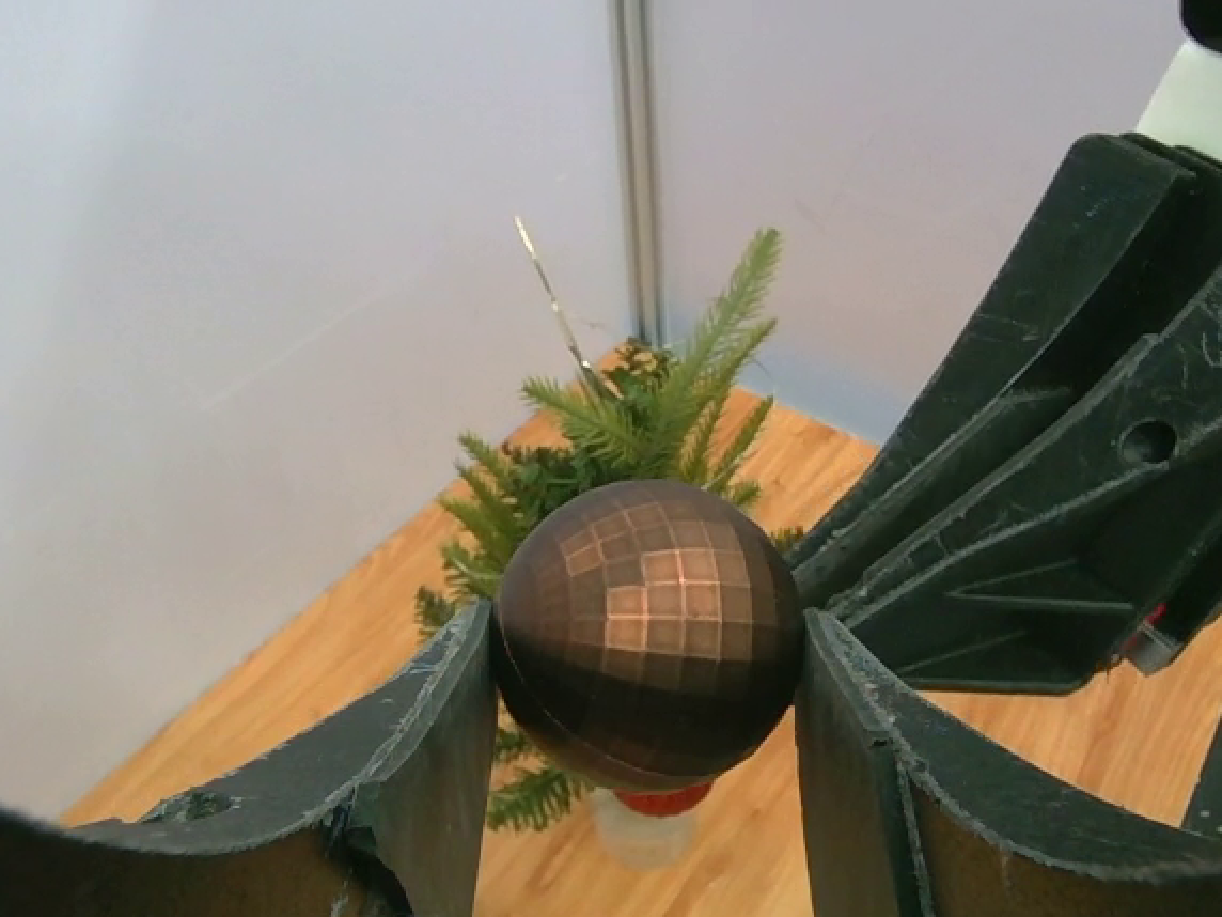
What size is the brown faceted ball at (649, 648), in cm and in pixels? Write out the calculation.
Actual size ≈ 4.4 cm
Opposite edges: (649, 482), (649, 791)
Size in the image = 791 - 482 = 309 px
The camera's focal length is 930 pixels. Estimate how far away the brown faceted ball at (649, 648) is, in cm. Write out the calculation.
Depth = focal length × actual size / size in the image = 930 × 4.4 / 309 = 13.2 cm
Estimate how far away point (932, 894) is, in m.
0.074
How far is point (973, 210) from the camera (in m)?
0.791
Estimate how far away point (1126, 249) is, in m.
0.168
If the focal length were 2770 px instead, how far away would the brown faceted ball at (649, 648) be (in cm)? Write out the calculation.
Depth = focal length × actual size / size in the image = 2770 × 4.4 / 309 = 39.4 cm
